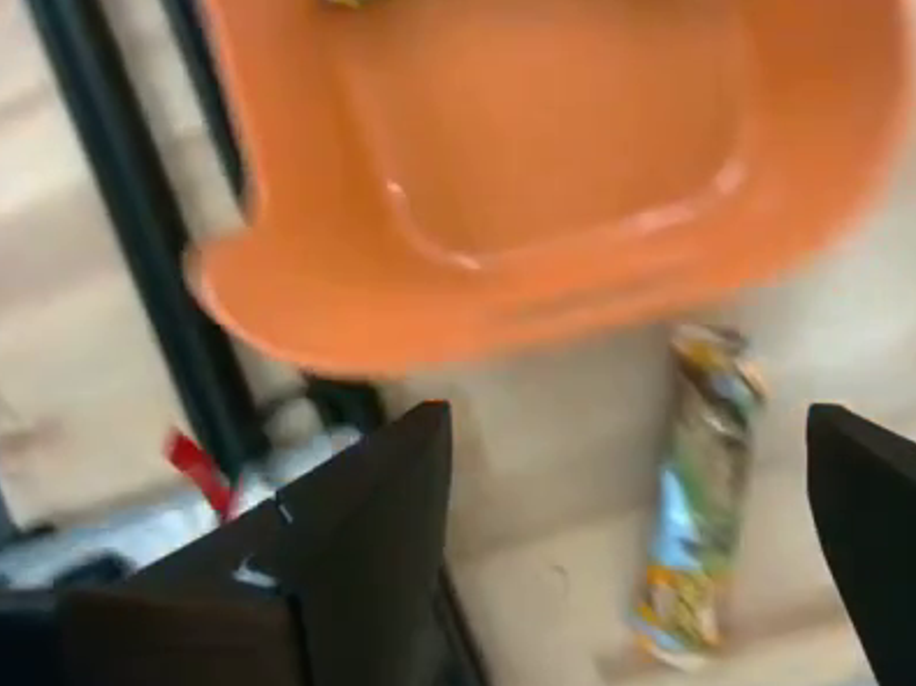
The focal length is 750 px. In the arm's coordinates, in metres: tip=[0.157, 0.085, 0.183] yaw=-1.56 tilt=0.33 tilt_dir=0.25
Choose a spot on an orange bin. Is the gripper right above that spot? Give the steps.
Orange bin: at (555, 112)
Spot straight below the gripper: (627, 339)
Gap right in the image: about -0.027 m
Gap up in the image: about 0.088 m
Image right, in the arm's axes = (cos(yaw), sin(yaw)) = (cos(-1.56), sin(-1.56)) = (0.011, -1.000)
Image up, in the arm's axes = (-sin(yaw), cos(yaw)) = (1.000, 0.011)
Move = gap right * image right + gap up * image up = -0.027 * (0.011, -1.000) + 0.088 * (1.000, 0.011) = (0.088, 0.028) m
New position = tip + move = (0.157, 0.085) + (0.088, 0.028) = (0.245, 0.113) m
Length of the move = sqrt(0.088^2 + 0.028^2) = 0.092 m
Lined up (within 0.02 m)? 0.092 >= 0.02, so no
